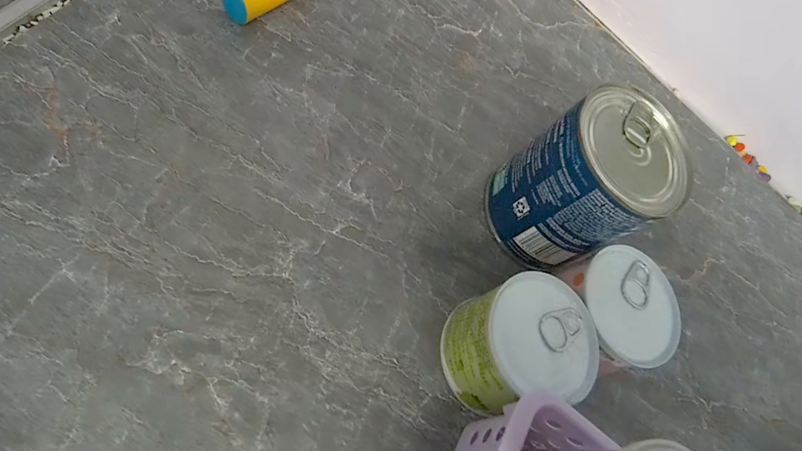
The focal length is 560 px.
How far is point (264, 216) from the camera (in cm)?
35.7
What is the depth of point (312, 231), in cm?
36.5
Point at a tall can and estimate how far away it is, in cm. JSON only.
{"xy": [596, 175], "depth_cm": 32.3}
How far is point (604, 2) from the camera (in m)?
0.566
